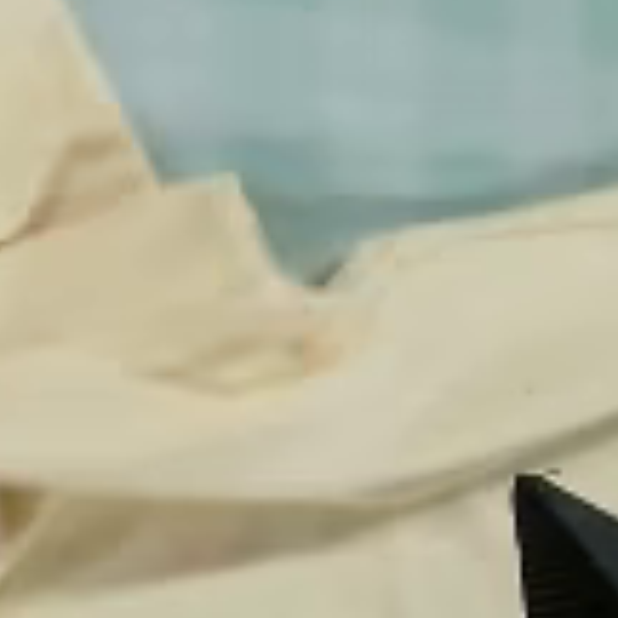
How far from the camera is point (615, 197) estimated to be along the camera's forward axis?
47.8 centimetres

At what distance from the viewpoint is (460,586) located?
0.428m

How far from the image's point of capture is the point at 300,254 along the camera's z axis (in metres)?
0.390

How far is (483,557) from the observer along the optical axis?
43.4 centimetres

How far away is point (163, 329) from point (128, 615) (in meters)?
0.074

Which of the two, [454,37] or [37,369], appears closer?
[37,369]

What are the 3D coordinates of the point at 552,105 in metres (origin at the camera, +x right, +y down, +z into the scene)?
(0.081, -0.067, 0.459)

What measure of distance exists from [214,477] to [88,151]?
0.092 m

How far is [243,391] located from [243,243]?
1.60 inches

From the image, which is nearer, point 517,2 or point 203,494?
point 203,494

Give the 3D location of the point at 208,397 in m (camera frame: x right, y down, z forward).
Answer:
(-0.027, 0.024, 0.366)

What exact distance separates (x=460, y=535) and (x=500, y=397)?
0.146 feet

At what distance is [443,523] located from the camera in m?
0.424

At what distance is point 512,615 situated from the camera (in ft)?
1.446

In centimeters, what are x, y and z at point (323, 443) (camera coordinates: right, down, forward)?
(0.4, 3.8, 38.9)

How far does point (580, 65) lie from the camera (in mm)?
469

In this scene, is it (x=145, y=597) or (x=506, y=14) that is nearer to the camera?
(x=145, y=597)

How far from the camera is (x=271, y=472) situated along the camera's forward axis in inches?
14.84

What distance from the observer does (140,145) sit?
0.356 meters

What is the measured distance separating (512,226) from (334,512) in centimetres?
11.4

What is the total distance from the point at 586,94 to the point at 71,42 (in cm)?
20.0
